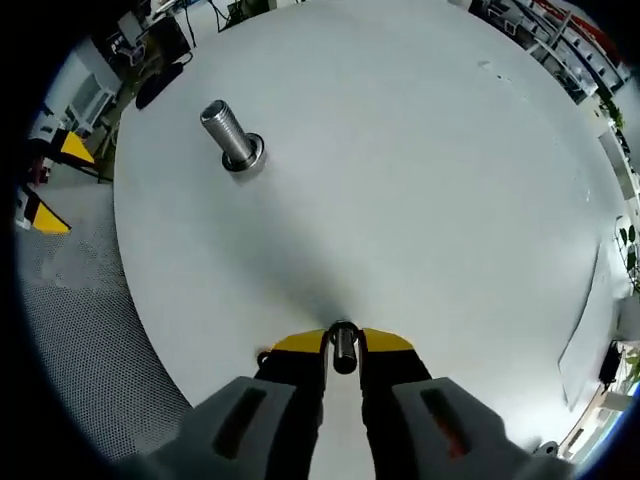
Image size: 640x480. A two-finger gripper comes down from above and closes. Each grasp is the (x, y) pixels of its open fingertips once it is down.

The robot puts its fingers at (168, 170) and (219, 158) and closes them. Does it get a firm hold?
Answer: No

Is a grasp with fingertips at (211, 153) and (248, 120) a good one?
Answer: Yes

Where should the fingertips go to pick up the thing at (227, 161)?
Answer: [[207, 156], [255, 120]]

